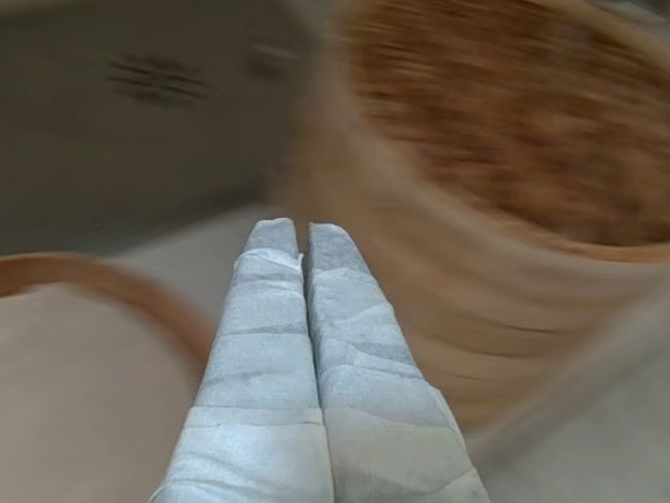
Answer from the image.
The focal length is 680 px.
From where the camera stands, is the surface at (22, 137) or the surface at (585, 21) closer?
the surface at (585, 21)
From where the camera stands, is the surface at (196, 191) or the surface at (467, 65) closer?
the surface at (467, 65)
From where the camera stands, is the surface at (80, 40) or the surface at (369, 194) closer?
the surface at (369, 194)
